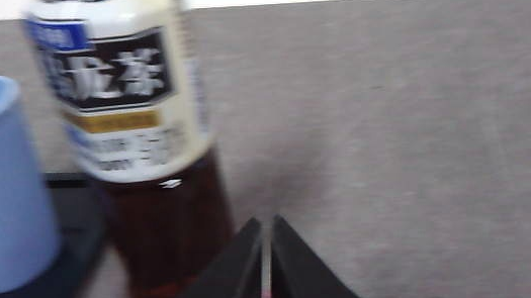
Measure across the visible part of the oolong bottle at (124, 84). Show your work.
True span ≈ 5.9 cm
Endpoints: (57, 111), (192, 58)
Apparent span = √((192 - 57)² + (111 - 58)²) = 145 px
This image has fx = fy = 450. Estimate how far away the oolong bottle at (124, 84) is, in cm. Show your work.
Depth = focal length × true span / apparent span = 450 × 5.9 / 145 = 18.3 cm
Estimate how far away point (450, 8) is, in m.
0.588
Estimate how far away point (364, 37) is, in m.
0.534
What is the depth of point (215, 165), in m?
0.227
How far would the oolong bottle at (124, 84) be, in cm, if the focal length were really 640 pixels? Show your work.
Depth = focal length × true span / apparent span = 640 × 5.9 / 145 = 26.0 cm
